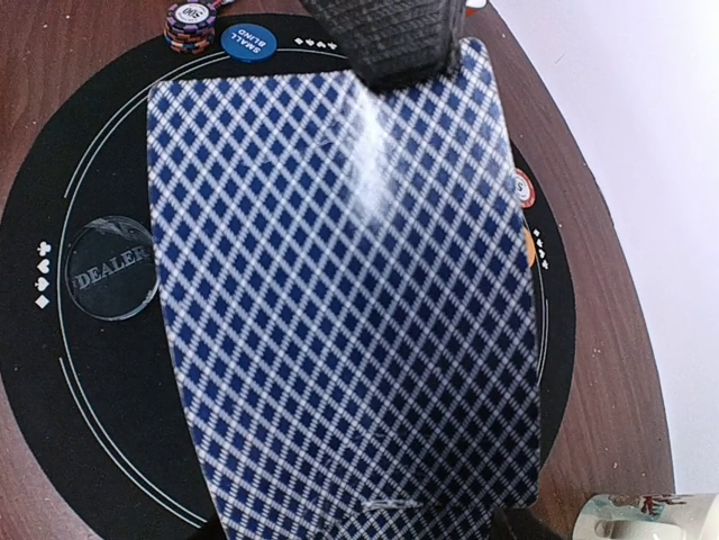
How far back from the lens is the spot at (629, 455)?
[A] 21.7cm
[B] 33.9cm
B
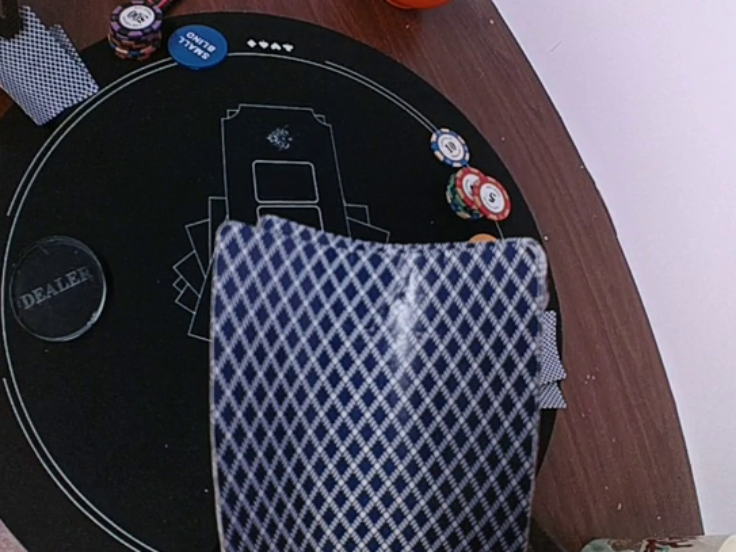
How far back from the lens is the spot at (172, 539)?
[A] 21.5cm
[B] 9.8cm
A
